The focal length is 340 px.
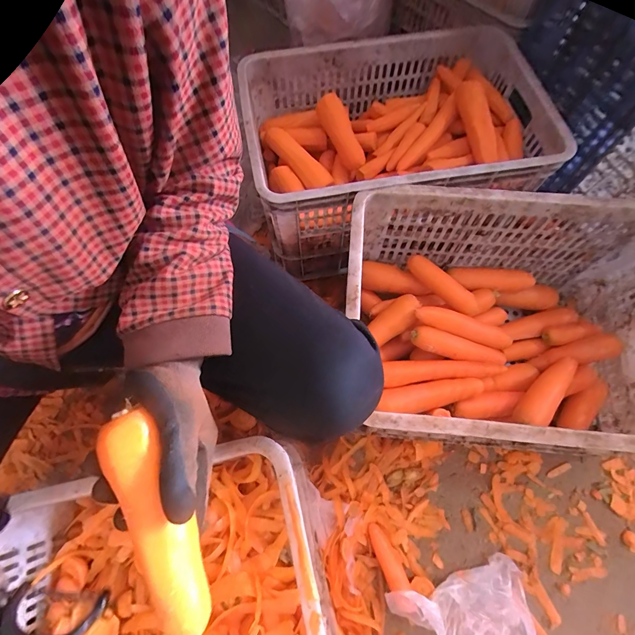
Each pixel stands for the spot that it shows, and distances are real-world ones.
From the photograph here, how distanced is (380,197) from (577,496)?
630 millimetres

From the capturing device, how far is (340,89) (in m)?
0.70

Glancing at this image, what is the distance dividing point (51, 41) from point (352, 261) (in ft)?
1.18

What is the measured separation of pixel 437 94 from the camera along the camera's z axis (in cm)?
66.8

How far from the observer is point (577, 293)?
69.7 cm

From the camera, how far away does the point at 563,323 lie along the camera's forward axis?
63.2 centimetres

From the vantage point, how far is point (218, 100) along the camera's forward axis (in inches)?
9.94

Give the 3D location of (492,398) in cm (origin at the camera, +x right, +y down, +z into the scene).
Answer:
(30.9, 14.2, 59.3)

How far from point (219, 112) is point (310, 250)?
40.8 cm

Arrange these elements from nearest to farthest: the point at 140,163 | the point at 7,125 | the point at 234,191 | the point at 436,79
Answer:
the point at 7,125 → the point at 140,163 → the point at 234,191 → the point at 436,79

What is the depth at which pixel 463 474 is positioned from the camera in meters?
0.62

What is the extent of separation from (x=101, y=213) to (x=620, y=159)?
2.710ft

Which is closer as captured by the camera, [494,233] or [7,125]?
[7,125]

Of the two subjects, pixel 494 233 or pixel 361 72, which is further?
pixel 361 72

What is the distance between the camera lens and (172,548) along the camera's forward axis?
0.779 ft

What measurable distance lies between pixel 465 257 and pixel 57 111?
0.62 metres

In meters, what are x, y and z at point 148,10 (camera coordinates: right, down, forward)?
(-0.086, -0.156, 0.170)

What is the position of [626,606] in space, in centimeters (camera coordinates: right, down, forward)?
(50.0, 46.7, 54.2)

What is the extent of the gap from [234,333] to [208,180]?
141mm

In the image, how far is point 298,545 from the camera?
0.35 meters

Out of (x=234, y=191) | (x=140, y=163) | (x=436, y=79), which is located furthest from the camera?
(x=436, y=79)

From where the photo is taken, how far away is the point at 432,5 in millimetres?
703

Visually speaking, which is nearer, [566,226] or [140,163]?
[140,163]
